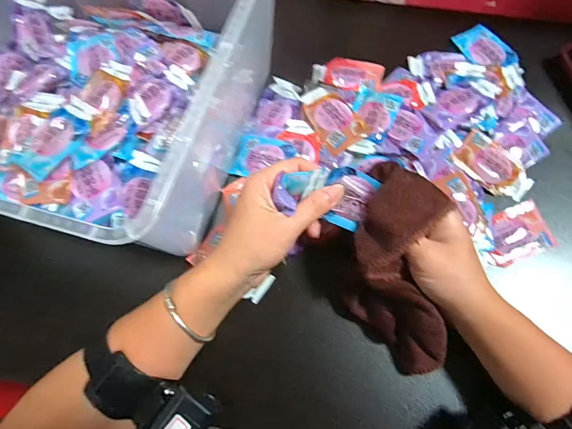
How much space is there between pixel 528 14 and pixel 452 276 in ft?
1.29

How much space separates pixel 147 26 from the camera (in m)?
0.39

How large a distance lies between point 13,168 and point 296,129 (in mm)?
263

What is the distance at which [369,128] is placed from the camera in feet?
1.18

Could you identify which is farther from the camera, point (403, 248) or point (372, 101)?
point (372, 101)

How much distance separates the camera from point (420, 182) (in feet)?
0.88

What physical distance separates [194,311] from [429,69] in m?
0.36

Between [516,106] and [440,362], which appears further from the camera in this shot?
[516,106]

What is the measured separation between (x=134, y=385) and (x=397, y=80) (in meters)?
0.39

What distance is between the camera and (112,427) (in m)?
0.25

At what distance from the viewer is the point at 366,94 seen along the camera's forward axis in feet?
1.26

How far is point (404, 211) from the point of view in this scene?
0.843ft

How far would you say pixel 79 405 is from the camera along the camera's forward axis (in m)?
0.24

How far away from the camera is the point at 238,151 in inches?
14.82

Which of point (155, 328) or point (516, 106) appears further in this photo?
point (516, 106)

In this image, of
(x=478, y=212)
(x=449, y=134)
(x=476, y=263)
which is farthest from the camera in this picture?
(x=449, y=134)

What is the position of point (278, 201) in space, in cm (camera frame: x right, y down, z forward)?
(-0.5, -0.9, 26.3)

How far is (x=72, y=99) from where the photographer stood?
33.5cm

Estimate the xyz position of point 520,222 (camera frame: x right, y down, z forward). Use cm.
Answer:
(22.5, 0.8, 32.5)

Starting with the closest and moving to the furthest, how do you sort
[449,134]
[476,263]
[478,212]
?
1. [476,263]
2. [478,212]
3. [449,134]

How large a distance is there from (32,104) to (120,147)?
0.10 meters

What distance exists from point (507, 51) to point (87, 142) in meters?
0.46

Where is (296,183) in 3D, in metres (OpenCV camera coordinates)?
(0.008, -0.023, 0.266)
